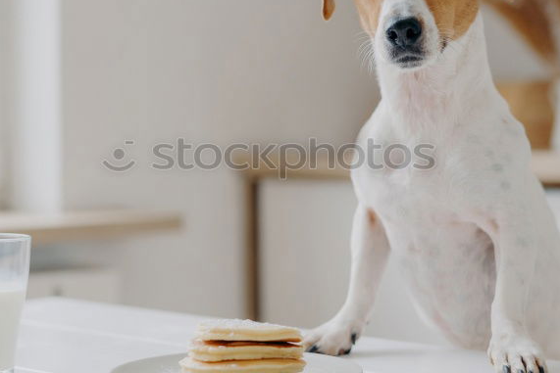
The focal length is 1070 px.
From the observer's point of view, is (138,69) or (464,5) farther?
(138,69)

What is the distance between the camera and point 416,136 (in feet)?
3.72

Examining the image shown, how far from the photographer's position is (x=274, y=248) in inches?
106

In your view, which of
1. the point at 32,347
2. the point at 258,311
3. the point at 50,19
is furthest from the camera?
the point at 258,311

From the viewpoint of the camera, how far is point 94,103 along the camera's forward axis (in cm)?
238

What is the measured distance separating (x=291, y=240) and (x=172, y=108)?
1.45ft

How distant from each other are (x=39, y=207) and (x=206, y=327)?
5.38 ft

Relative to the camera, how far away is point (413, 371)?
99 centimetres

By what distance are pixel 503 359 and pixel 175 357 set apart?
0.98 feet

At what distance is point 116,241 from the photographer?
8.04ft

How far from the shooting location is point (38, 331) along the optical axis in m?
1.19

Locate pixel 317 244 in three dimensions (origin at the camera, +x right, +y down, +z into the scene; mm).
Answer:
(90, 140, 2590)

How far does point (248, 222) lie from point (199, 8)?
0.56 m

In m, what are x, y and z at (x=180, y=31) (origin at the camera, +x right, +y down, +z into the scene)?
(-0.24, -0.37, 2.55)

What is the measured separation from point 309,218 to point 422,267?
1.38m

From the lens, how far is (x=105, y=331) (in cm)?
119

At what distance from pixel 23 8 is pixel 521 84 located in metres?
1.20

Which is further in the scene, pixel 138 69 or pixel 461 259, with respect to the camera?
pixel 138 69

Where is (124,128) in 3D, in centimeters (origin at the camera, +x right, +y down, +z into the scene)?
(-36, -13, 244)

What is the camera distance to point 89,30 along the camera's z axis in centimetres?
236

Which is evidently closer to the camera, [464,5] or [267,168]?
[464,5]

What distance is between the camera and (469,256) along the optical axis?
47.3 inches

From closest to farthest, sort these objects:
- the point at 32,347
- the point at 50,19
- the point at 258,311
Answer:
the point at 32,347 → the point at 50,19 → the point at 258,311
